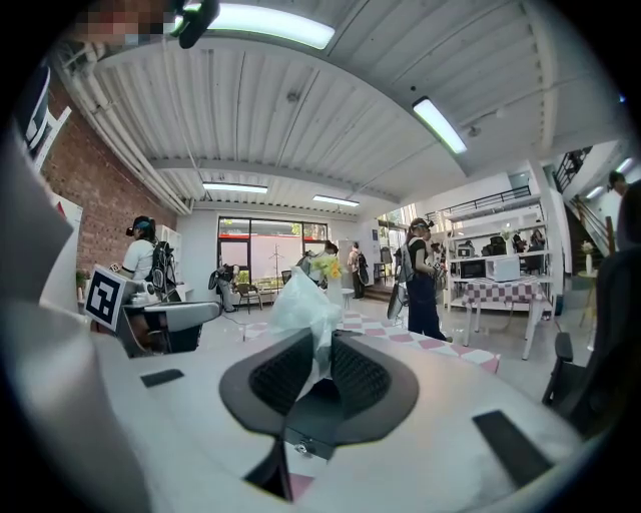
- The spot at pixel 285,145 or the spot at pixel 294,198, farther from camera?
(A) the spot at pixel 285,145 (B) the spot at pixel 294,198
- (B) the spot at pixel 294,198
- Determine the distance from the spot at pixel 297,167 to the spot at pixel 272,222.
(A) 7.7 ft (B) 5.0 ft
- (A) 7.7 ft
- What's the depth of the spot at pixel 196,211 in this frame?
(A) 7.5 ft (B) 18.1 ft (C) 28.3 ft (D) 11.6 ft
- (D) 11.6 ft
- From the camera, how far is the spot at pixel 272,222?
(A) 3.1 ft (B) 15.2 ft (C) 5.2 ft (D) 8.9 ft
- (B) 15.2 ft
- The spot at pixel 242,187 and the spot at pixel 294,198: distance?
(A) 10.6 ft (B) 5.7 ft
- (B) 5.7 ft
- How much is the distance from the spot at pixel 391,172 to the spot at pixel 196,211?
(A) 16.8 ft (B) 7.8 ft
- (A) 16.8 ft
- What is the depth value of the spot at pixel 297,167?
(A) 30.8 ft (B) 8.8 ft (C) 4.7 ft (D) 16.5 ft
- (B) 8.8 ft
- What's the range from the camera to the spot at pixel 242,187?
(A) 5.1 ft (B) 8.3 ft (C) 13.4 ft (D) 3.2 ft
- (B) 8.3 ft
